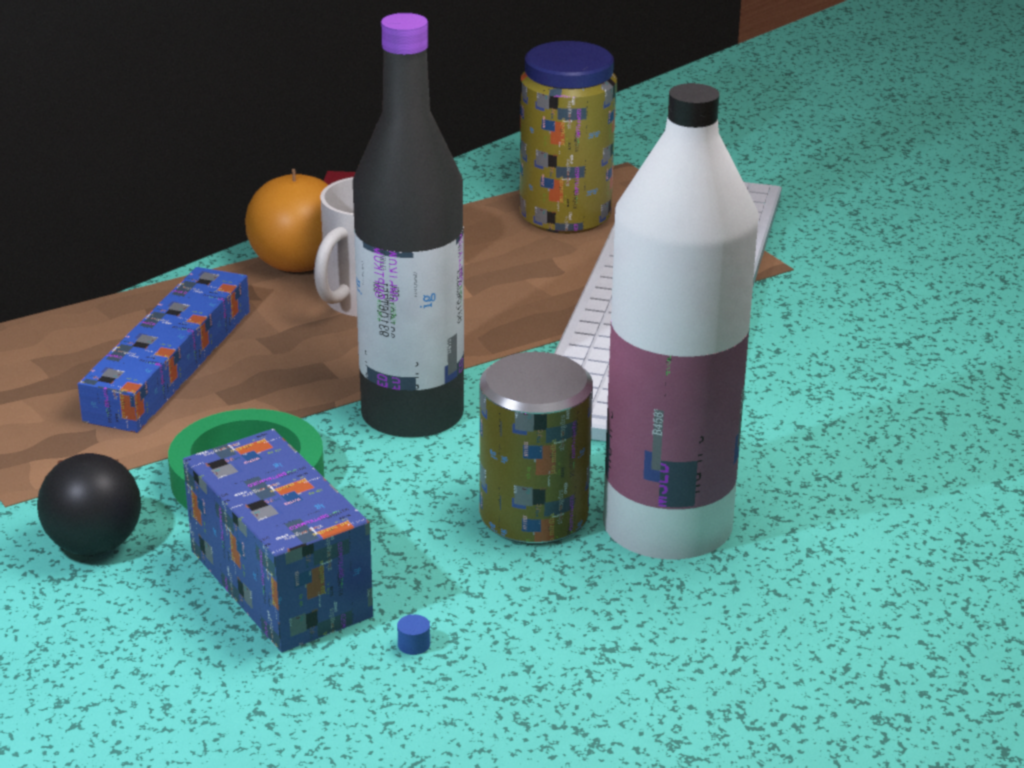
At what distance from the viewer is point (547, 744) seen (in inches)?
44.27

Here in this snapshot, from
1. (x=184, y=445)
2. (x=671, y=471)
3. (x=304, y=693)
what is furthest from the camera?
(x=184, y=445)

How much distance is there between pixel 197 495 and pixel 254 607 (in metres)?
0.09

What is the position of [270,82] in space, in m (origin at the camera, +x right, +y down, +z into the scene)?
(-0.254, -0.317, 2.043)

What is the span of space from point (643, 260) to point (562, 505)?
19.0cm

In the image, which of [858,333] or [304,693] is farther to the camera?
[858,333]

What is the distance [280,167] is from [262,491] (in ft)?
3.09

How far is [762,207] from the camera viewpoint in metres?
1.69

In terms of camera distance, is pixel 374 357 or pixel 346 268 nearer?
pixel 374 357

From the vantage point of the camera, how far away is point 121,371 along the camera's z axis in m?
1.41

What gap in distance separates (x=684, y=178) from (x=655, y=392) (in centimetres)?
14.1

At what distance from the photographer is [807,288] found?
1602mm

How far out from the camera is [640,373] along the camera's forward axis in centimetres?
121.5

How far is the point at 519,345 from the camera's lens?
151.5 centimetres

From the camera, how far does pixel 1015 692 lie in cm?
116.8

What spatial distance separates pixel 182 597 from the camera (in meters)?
1.24

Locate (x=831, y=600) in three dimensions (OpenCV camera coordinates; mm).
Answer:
(204, 139, 1243)
